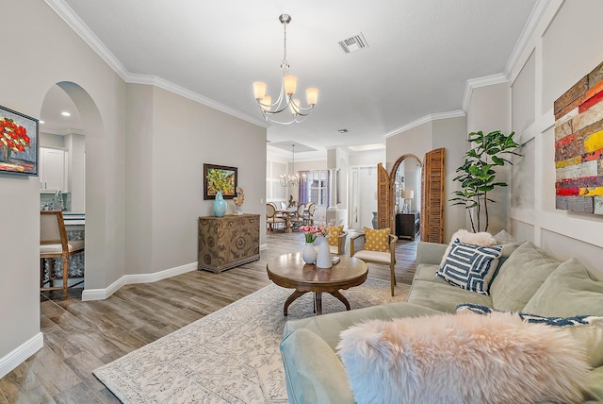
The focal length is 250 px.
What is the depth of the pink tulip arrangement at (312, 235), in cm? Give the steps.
Edge pixels: (300, 230), (325, 230)
Actual size ≈ 24.9 cm
Size in pixels = 325 - 300 = 25 px
Depth = focal length · actual size / size in pixels = 250 · 24.9 / 25 = 249.0 cm
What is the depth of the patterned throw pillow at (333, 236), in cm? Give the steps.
Edge pixels: (334, 225), (334, 245)
Actual size ≈ 30.5 cm
Size in pixels = 245 - 225 = 20 px
Depth = focal length · actual size / size in pixels = 250 · 30.5 / 20 = 381.2 cm
